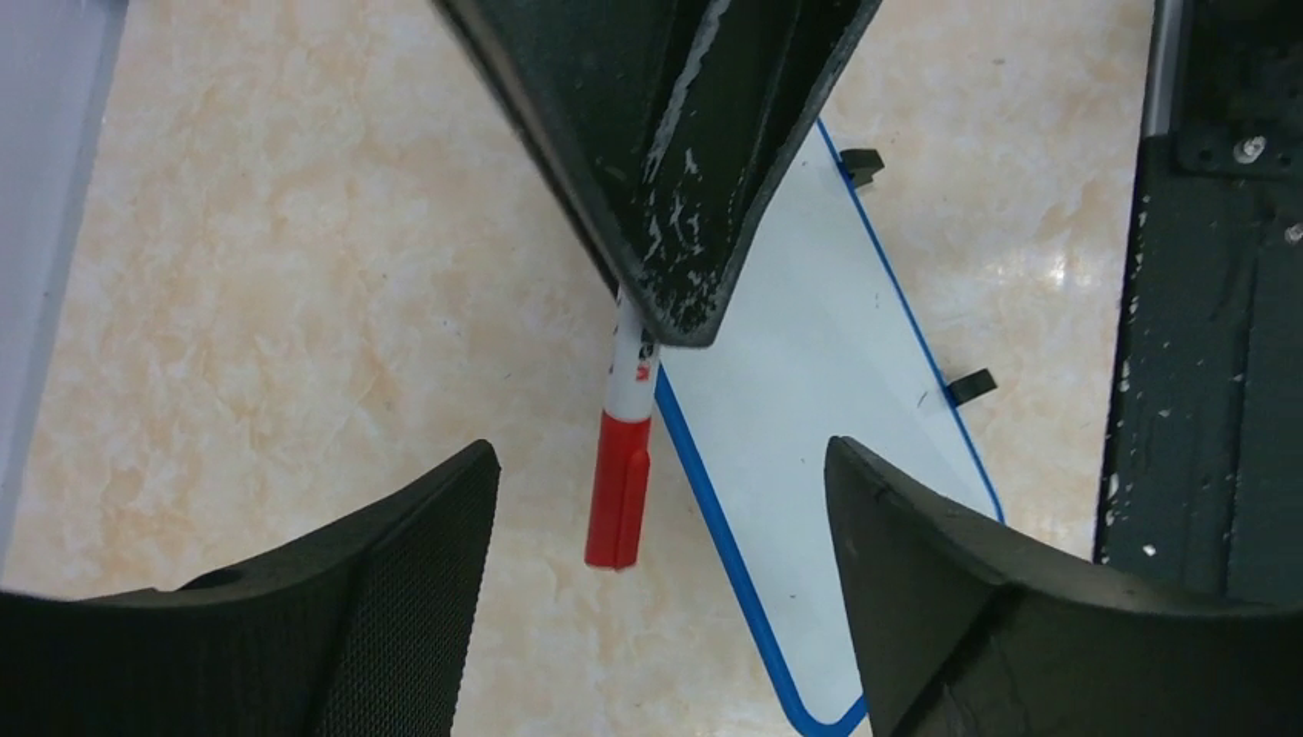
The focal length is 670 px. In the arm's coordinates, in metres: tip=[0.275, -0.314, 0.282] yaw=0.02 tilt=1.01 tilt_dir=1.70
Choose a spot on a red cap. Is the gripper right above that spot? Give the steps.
Red cap: pixel (621, 441)
Where the gripper would land: (662, 454)
Offset right in the picture ≈ -0.007 m
Offset up in the picture ≈ 0.003 m
Picture right, in the arm's axes = (cos(yaw), sin(yaw)) = (cos(0.02), sin(0.02)) = (1.000, 0.020)
Picture up, in the arm's axes = (-sin(yaw), cos(yaw)) = (-0.020, 1.000)
Move = offset right × picture right + offset up × picture up = -0.007 × (1.000, 0.020) + 0.003 × (-0.020, 1.000) = (-0.007, 0.003) m
New position = tip + move = (0.275, -0.314) + (-0.007, 0.003) = (0.268, -0.311) m
Length of the move = √((-0.007)² + 0.003²) = 0.008 m
Lined up (within 0.02 m)? 0.008 < 0.02, so yes
